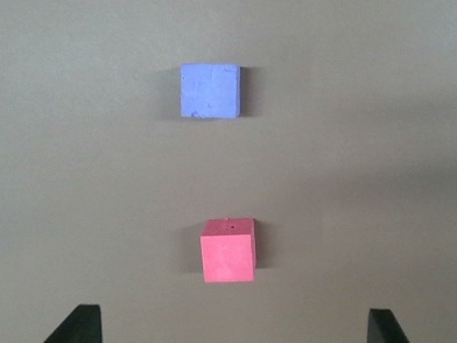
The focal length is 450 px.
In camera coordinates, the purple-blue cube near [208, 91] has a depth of 497 millimeters.
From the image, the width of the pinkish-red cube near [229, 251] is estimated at 65 millimeters.
